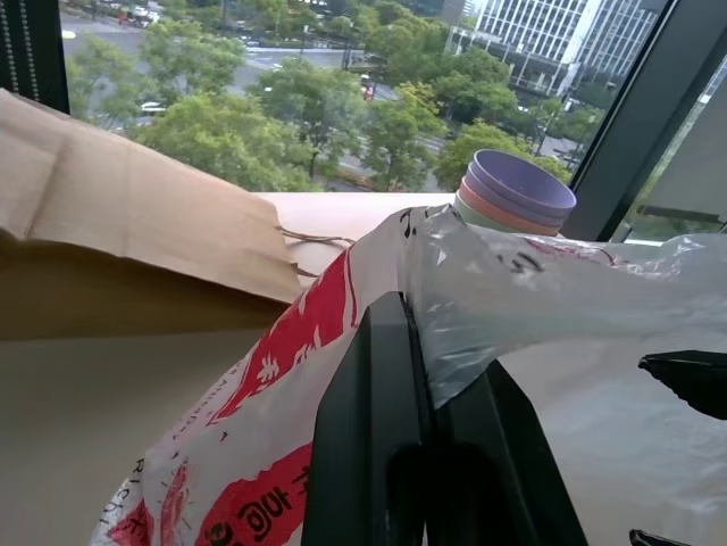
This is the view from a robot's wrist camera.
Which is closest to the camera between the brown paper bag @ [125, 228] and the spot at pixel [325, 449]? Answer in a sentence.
Looking at the brown paper bag @ [125, 228] and the spot at pixel [325, 449], what sits nearer the lens is the spot at pixel [325, 449].
